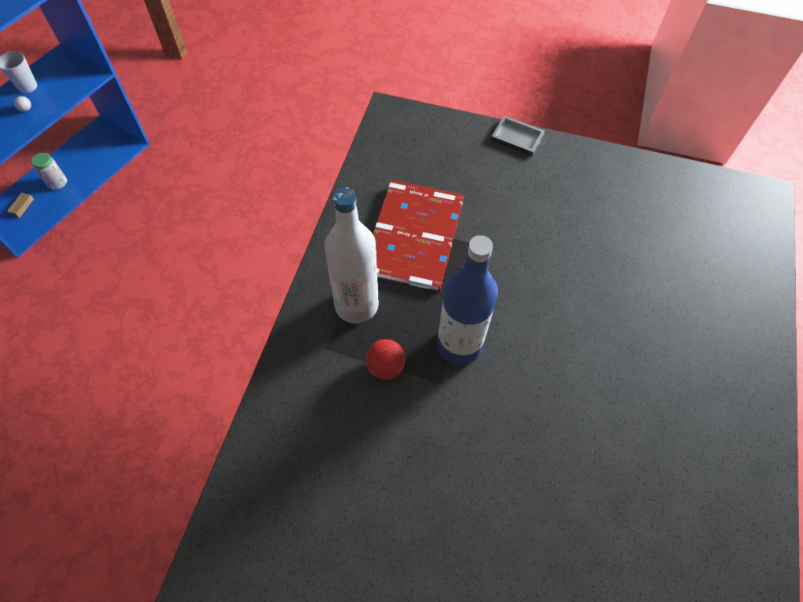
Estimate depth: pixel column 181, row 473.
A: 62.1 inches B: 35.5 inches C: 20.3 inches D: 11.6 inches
A
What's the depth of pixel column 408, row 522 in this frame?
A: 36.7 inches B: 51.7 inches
A
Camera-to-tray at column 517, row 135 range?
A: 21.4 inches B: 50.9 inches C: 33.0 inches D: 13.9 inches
B
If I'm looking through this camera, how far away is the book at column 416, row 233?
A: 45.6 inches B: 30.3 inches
A
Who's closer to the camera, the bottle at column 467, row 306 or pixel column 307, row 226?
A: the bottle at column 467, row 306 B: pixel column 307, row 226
A
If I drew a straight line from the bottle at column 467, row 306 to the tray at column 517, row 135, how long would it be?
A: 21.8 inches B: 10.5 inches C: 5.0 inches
A
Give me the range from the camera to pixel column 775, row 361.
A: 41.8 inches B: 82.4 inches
A
